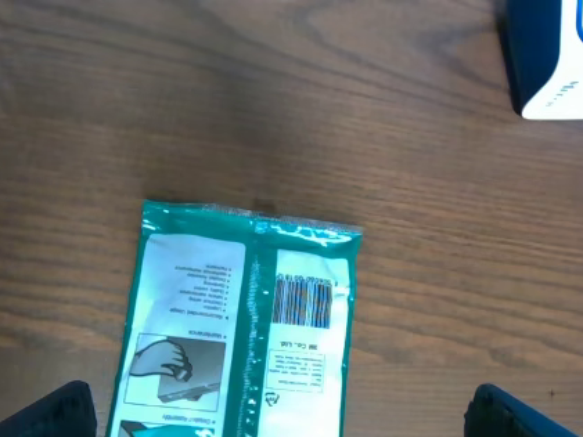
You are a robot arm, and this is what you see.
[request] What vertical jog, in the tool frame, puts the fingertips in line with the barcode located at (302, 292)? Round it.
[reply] Down by 3 inches
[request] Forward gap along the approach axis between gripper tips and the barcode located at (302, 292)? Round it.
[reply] About 7 inches
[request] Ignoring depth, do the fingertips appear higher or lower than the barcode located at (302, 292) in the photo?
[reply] Lower
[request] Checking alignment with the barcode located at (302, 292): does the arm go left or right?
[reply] Right
